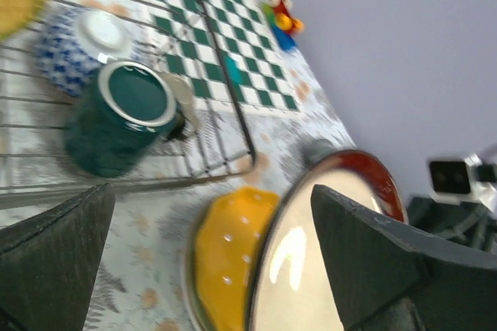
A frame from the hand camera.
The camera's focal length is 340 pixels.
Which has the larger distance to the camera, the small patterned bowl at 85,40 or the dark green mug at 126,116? the small patterned bowl
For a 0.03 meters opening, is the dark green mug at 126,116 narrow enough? no
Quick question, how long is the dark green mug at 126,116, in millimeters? ~119 millimeters
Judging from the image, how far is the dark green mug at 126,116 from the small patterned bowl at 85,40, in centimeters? ~11.5 centimeters
